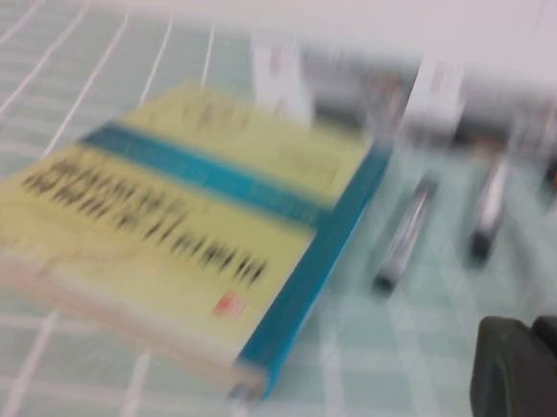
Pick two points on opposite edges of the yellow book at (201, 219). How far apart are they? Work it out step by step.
True size ≈ 19.1 cm
Opposite edges: (59, 151), (324, 278)
Apparent size = √((324 − 59)² + (278 − 151)²) = 294 px
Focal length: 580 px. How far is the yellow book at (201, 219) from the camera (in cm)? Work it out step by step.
Depth = focal length × true size ÷ apparent size = 580 × 19.1 ÷ 294 = 37.7 cm
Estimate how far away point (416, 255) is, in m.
0.421
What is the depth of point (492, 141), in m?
0.568
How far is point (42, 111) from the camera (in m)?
0.463
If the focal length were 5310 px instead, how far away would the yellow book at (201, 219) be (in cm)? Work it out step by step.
Depth = focal length × true size ÷ apparent size = 5310 × 19.1 ÷ 294 = 345.0 cm
